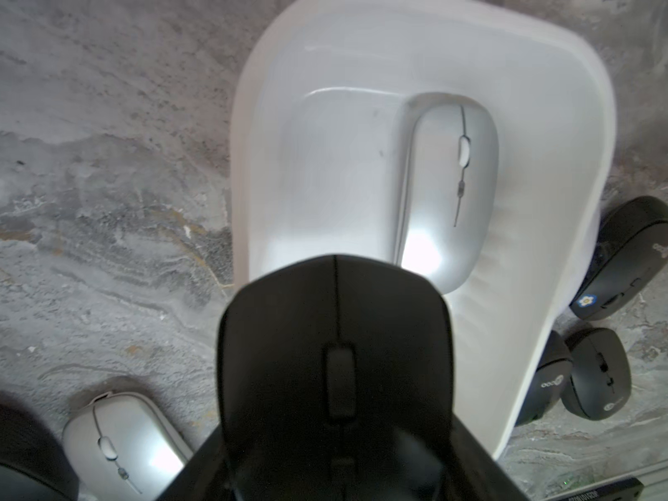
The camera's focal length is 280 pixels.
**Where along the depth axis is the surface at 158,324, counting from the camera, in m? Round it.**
About 0.17 m

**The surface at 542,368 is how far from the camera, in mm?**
About 217 mm

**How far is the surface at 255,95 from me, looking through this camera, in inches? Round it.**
About 3 in

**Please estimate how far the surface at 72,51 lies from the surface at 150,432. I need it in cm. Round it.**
About 20 cm

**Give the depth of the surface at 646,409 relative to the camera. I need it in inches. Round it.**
About 13 in

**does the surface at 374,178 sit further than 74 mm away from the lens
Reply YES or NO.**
YES

